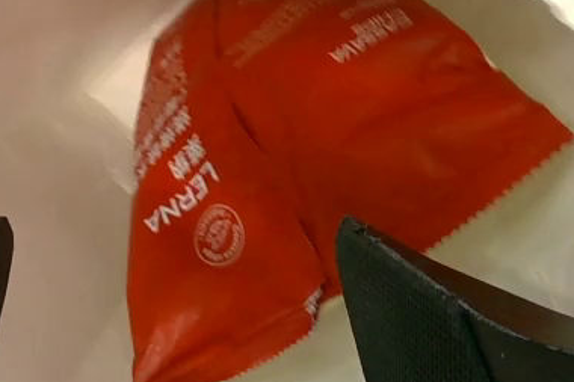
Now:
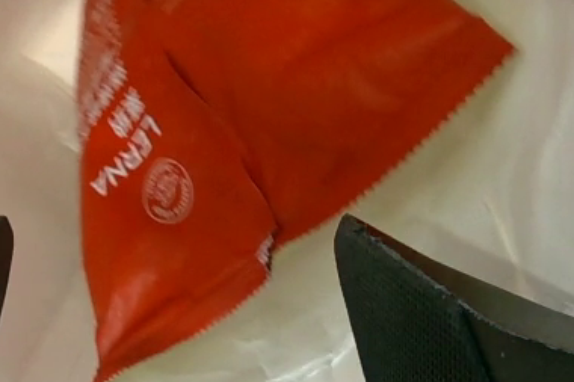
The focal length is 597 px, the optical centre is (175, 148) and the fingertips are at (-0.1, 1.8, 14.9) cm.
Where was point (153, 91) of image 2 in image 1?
[215, 139]
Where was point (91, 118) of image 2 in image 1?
[150, 158]
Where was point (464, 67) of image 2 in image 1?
[523, 149]
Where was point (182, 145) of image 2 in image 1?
[238, 193]
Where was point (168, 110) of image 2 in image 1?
[228, 159]
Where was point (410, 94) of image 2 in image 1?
[468, 169]
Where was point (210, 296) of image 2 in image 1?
[253, 340]
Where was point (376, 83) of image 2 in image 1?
[437, 155]
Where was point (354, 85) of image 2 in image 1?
[415, 155]
